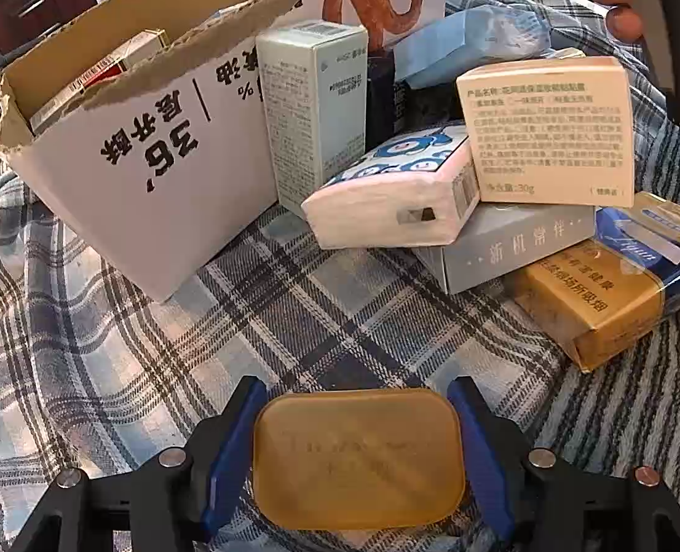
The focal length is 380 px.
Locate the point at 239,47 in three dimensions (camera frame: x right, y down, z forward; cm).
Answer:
(-3.4, -7.6, 10.6)

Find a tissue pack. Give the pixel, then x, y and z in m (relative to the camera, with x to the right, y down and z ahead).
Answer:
(394, 203), at (0.015, -0.021, 0.106)

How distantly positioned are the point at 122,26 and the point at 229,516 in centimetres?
24.0

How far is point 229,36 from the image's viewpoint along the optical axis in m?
0.10

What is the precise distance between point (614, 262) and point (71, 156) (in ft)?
0.56

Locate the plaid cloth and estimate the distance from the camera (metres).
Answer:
[112,362], 0.137 metres

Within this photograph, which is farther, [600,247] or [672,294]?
[600,247]

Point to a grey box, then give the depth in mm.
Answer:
[505,246], 114 mm

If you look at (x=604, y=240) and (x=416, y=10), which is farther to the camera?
(x=416, y=10)

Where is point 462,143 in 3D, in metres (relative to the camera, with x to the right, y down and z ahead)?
(0.038, -0.042, 0.110)

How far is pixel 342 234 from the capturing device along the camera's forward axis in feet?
0.40

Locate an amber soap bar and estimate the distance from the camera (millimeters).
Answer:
[358, 458], 96 millimeters

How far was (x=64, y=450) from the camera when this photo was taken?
11.0cm

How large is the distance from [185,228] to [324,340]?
68mm

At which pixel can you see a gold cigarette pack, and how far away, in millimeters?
(622,294), 91 millimeters

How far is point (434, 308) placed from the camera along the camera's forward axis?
138 millimetres

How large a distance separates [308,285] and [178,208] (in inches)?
2.30

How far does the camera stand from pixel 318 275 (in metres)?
0.15

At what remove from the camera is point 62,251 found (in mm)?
175

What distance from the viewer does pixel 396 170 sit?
10.5 cm

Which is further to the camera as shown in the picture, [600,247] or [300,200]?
[300,200]

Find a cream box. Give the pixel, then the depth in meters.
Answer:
(548,129), 0.089 meters

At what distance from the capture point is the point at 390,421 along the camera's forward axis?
10.0 cm
